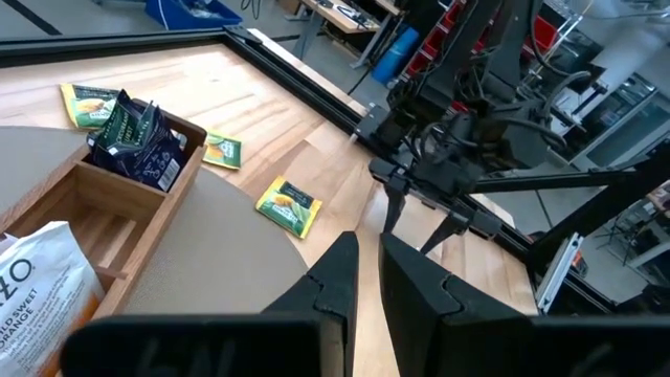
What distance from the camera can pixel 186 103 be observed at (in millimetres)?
448

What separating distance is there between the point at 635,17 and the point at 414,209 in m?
4.64

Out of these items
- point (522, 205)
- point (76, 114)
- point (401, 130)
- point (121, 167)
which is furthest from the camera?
point (522, 205)

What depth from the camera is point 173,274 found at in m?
0.27

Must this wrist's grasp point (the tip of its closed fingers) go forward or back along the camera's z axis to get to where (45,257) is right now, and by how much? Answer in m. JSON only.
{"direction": "forward", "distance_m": 0.053}

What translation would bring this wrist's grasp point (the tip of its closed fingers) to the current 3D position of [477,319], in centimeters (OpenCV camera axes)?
(1.3, 0.2, -5.4)

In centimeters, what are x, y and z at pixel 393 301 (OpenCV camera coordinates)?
(1.4, 2.8, 8.5)

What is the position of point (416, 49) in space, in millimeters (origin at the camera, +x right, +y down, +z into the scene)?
(872, -1581, 3762)

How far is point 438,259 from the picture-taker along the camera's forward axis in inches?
19.67

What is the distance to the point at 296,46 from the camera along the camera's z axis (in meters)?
2.02

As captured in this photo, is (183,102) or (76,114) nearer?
(76,114)

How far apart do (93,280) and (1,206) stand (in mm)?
119

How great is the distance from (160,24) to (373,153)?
2.41 metres

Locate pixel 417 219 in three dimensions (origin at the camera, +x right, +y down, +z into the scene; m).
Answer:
(0.130, 0.045, 0.554)

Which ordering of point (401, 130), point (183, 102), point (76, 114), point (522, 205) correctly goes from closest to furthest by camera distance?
1. point (76, 114)
2. point (183, 102)
3. point (401, 130)
4. point (522, 205)

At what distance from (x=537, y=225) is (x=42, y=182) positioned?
12.723 feet

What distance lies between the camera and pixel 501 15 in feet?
1.47

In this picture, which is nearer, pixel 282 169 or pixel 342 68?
pixel 282 169

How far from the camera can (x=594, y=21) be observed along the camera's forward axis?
11.918 feet

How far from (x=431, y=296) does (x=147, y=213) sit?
270 millimetres

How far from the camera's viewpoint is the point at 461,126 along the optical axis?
0.42 meters

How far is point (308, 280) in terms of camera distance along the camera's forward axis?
73mm

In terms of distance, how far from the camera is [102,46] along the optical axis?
1.364ft

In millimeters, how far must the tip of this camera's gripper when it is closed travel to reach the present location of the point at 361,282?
286

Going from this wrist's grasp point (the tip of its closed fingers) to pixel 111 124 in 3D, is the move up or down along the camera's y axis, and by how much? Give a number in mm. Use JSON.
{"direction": "up", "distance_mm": 70}

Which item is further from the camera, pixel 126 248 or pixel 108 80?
pixel 108 80

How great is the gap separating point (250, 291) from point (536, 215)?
3974mm
